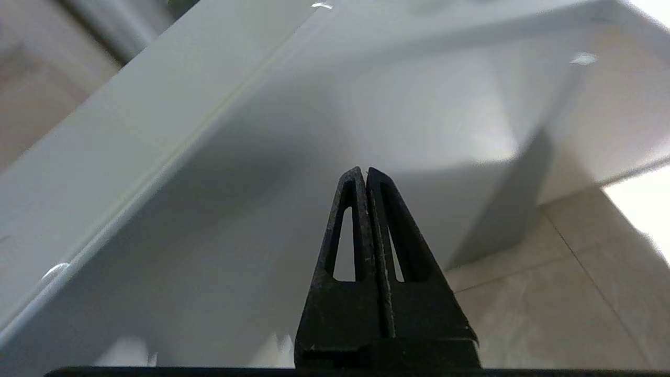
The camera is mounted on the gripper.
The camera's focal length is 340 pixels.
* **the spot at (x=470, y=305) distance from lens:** 41.1 inches
